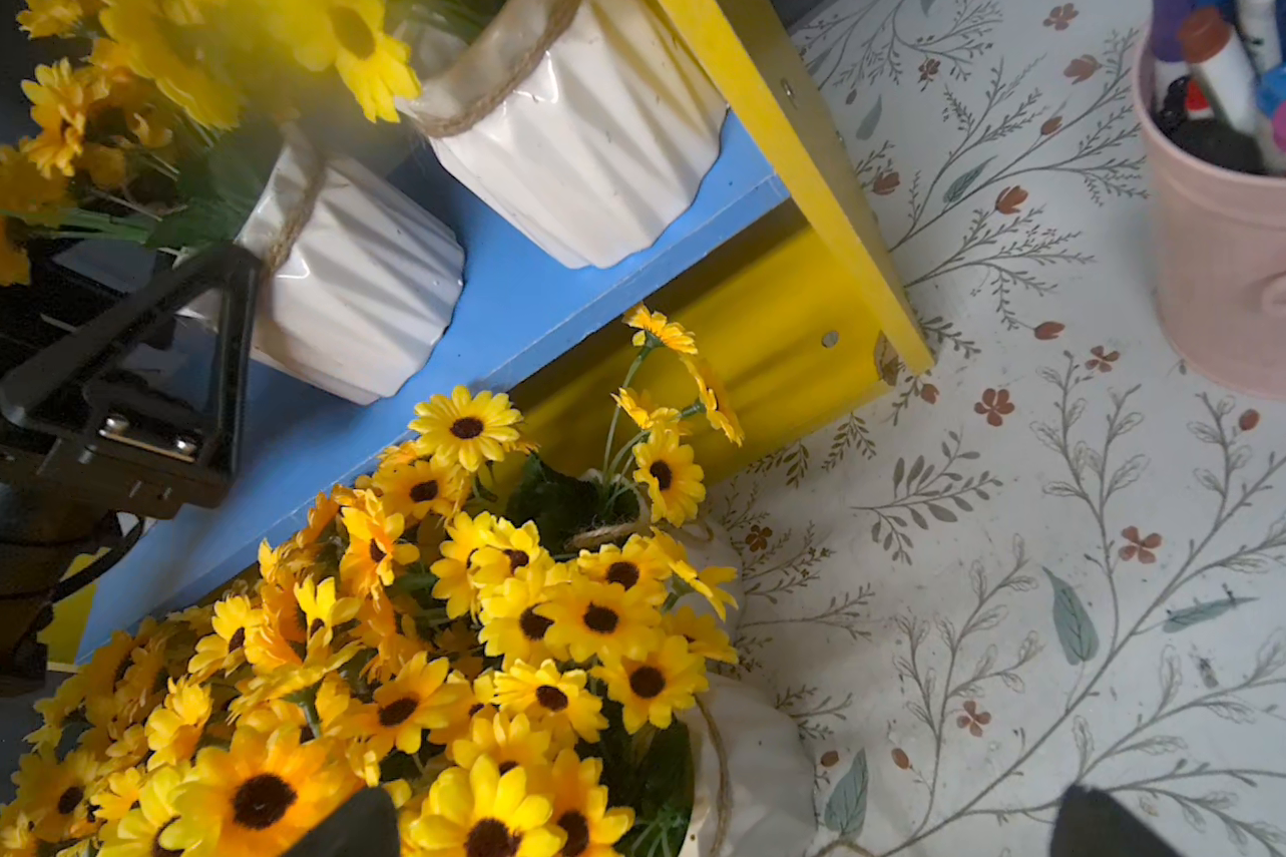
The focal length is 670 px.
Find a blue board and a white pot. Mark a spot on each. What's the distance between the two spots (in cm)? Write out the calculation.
Blue board: pixel (535, 303), depth ≈ 27.4 cm
White pot: pixel (361, 287), depth ≈ 28.0 cm
Difference across the image ≈ 7.5 cm
Depth difference = 28.0 - 27.4 = 0.6 cm
Total distance = √(difference across the image² + depth difference²) = √(7.5² + 0.6²) = 7.5 cm
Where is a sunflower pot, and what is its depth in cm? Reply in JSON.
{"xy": [568, 115], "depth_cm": 20.4}
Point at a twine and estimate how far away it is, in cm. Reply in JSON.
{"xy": [488, 102], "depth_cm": 19.7}
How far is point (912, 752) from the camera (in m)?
0.27
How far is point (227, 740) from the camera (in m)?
0.25
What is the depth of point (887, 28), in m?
0.43
